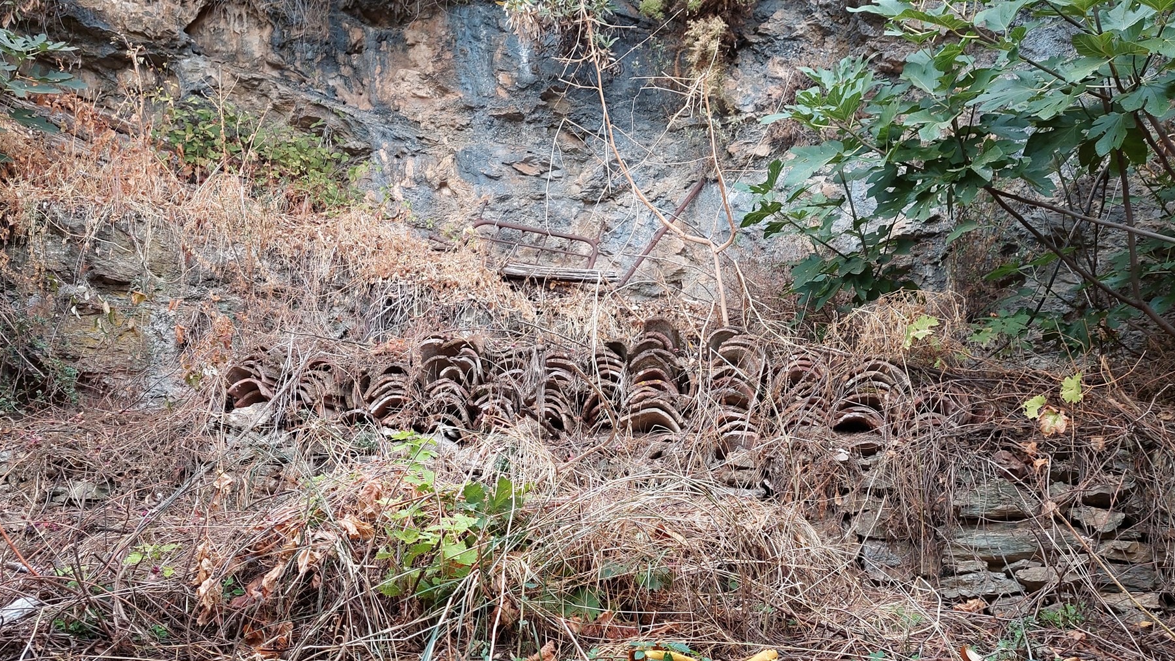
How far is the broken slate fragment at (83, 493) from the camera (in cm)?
503.5
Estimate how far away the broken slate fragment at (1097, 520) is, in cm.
398.8
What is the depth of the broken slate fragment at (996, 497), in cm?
408.6
